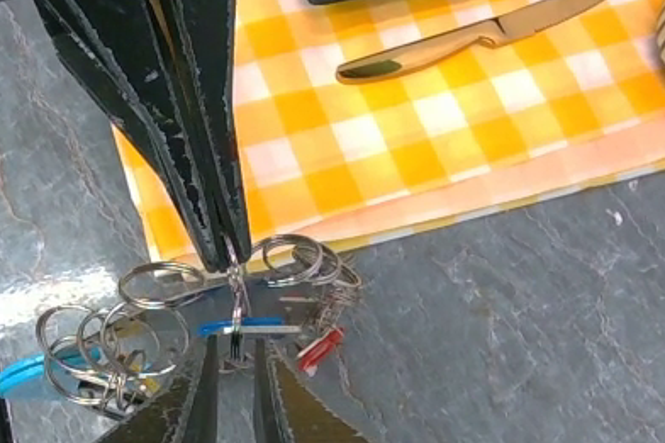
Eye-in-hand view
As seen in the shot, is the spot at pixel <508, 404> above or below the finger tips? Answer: below
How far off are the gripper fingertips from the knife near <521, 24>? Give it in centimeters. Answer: around 35.4 cm
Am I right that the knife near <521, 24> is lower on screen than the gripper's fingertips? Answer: no
